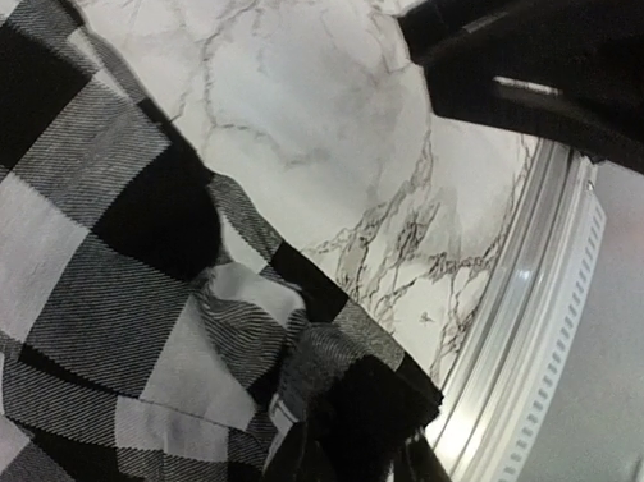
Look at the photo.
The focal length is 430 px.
Operator: Sideways adjustment for the checked cloth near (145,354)? (Unit: mm) Format: JSON Positive means right.
Robot: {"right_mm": -71}
Operator: Along the direction of approach, how far does the checked cloth lie ahead of the tips? (Unit: mm) Format: JSON
Robot: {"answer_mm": 36}
